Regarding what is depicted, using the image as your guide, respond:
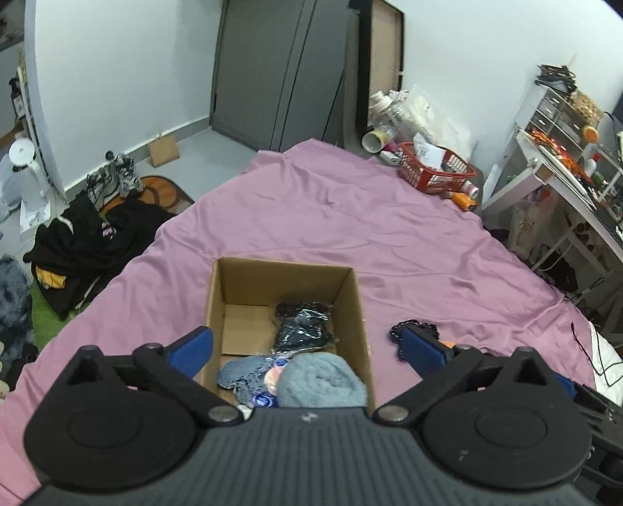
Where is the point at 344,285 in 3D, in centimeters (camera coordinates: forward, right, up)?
(33.4, 4.2, -3.1)

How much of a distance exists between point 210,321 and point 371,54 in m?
0.727

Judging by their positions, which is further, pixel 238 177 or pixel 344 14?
pixel 344 14

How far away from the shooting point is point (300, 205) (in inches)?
19.65

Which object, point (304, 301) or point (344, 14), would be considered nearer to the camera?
point (304, 301)

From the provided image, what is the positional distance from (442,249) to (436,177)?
199mm

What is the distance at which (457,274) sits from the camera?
479mm

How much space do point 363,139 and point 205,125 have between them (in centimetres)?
108.5

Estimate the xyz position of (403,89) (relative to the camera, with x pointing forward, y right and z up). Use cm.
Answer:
(90.6, 35.3, 63.1)

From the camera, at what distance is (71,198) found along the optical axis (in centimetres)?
90.1

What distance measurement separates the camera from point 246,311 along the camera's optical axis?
1.186ft

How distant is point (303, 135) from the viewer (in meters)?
1.260

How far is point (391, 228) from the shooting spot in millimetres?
517

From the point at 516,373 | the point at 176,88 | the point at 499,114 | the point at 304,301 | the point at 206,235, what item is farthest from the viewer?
the point at 176,88

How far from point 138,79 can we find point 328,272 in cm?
123.5

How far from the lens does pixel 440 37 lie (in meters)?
0.710

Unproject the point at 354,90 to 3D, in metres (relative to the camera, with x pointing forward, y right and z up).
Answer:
(0.668, 0.120, 0.444)

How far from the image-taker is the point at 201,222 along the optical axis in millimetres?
427

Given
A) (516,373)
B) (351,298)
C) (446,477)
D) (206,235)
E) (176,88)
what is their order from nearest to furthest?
1. (446,477)
2. (516,373)
3. (351,298)
4. (206,235)
5. (176,88)

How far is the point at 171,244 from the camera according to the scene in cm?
38.2

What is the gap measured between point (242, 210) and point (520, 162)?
37.30 inches

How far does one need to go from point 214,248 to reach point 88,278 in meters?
0.591

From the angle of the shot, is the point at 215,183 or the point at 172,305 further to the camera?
the point at 215,183
